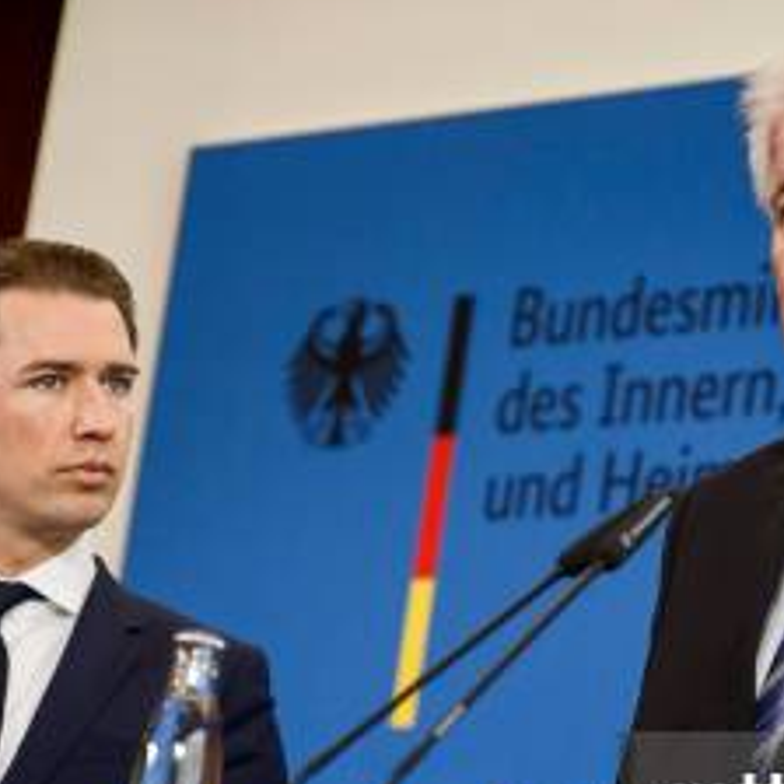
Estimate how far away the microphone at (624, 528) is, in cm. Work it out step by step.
Edge pixels: (560, 574), (677, 496)
True size across the line of sight ≈ 10.9 cm
Size in the image = √((677 - 560)² + (574 - 496)²) = 141 px
Focal length ≈ 3080 px
Distance from the camera = focal length · true size / size in the image = 3080 · 10.9 / 141 = 238.1 cm
